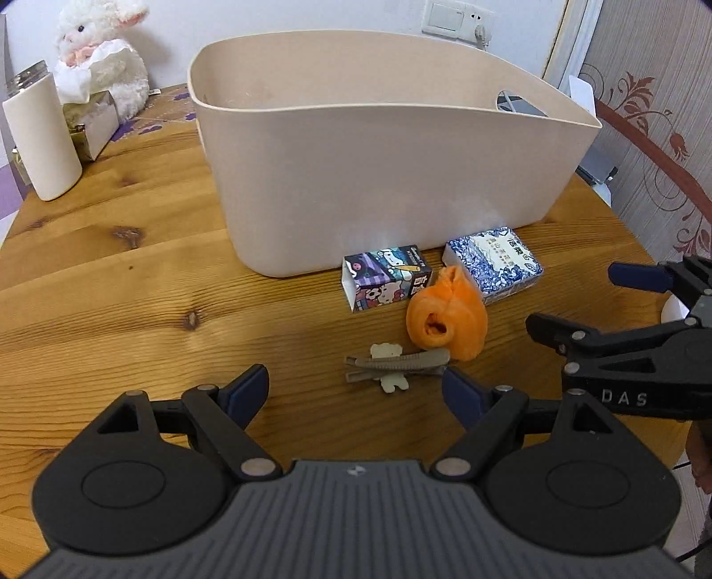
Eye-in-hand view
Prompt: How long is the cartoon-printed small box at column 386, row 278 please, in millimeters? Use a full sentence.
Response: The estimate for the length of the cartoon-printed small box at column 386, row 278 is 55 mm.

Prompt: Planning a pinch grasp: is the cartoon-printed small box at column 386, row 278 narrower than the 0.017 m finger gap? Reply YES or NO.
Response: NO

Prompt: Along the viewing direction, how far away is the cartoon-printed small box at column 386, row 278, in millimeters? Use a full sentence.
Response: The distance between the lens and the cartoon-printed small box at column 386, row 278 is 190 mm.

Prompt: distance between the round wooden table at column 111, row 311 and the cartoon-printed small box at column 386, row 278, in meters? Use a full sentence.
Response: Taking depth into account, the round wooden table at column 111, row 311 and the cartoon-printed small box at column 386, row 278 are 0.183 m apart.

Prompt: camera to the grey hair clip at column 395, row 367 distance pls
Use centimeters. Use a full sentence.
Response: In this image, the depth of the grey hair clip at column 395, row 367 is roughly 17.1 cm.

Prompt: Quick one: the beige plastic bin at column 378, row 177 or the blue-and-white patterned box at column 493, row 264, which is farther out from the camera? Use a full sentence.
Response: Between the blue-and-white patterned box at column 493, row 264 and the beige plastic bin at column 378, row 177, the object deeper in the scene is the blue-and-white patterned box.

